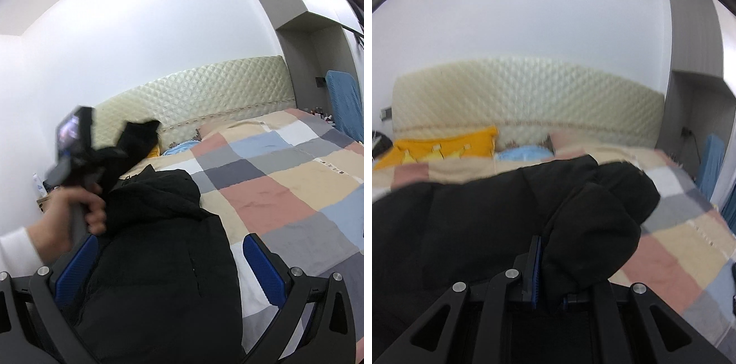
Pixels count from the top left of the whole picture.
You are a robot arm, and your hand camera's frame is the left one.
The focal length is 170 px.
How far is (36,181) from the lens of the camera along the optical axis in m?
1.043

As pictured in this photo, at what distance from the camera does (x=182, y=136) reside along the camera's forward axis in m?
1.147

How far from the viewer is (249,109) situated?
40.45 inches

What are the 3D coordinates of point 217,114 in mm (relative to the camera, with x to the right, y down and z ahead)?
(243, -445, 1066)

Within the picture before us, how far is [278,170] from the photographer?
20.97 inches

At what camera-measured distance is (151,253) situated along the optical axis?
0.315 m

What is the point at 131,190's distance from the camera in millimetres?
419

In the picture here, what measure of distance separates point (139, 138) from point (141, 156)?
0.117 ft

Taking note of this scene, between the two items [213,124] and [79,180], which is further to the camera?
[213,124]

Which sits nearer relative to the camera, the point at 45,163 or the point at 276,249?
the point at 276,249

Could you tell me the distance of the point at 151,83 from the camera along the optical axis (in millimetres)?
1023

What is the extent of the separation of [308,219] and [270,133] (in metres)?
0.573

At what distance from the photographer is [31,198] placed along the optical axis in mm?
1075

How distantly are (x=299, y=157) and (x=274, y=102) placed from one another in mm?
658

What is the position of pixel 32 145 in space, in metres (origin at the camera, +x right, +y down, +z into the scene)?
(-1.414, -0.364, 1.153)

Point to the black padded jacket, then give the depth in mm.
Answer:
[158,265], 283 mm

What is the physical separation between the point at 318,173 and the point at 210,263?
0.459 metres

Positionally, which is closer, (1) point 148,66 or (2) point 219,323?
(2) point 219,323
